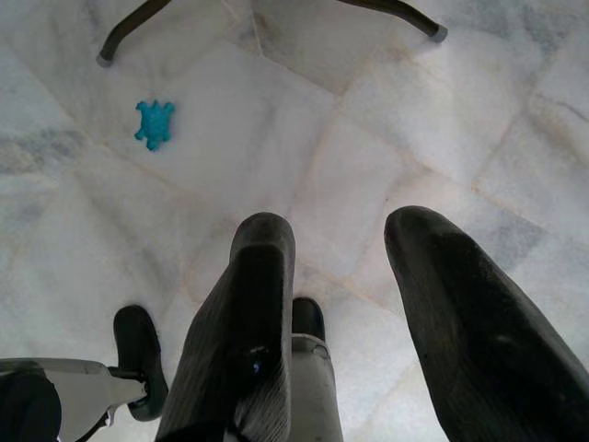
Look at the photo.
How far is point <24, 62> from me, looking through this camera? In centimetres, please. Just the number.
72.5
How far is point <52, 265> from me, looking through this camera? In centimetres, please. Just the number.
68.0
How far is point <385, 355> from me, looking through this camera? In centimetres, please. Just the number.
62.7
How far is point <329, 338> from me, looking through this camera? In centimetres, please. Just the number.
63.4
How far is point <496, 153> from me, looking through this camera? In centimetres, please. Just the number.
64.0
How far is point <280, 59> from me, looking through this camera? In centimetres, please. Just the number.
68.2
